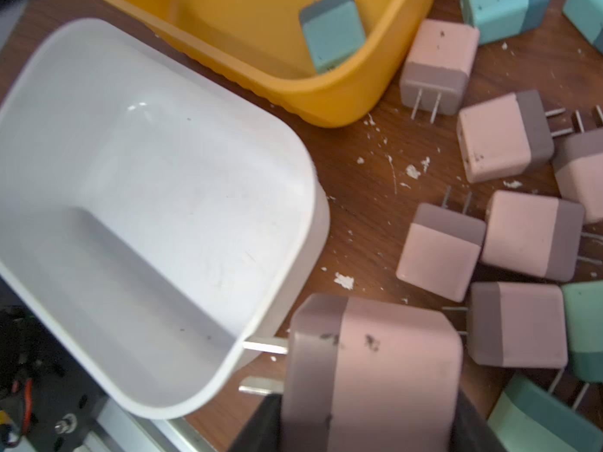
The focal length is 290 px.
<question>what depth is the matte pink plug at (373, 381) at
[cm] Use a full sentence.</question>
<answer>The estimated depth of the matte pink plug at (373, 381) from the camera is 6.7 centimeters.</answer>
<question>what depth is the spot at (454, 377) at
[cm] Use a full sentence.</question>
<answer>The estimated depth of the spot at (454, 377) from the camera is 6.3 centimeters.</answer>
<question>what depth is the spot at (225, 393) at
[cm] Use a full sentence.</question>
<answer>The estimated depth of the spot at (225, 393) from the camera is 21.9 centimeters.</answer>
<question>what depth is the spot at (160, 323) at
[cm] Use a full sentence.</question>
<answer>The estimated depth of the spot at (160, 323) from the camera is 23.1 centimeters.</answer>
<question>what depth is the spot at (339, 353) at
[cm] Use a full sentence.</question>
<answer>The estimated depth of the spot at (339, 353) from the camera is 7.0 centimeters.</answer>
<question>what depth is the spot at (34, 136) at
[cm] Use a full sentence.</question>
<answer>The estimated depth of the spot at (34, 136) from the camera is 26.0 centimeters.</answer>
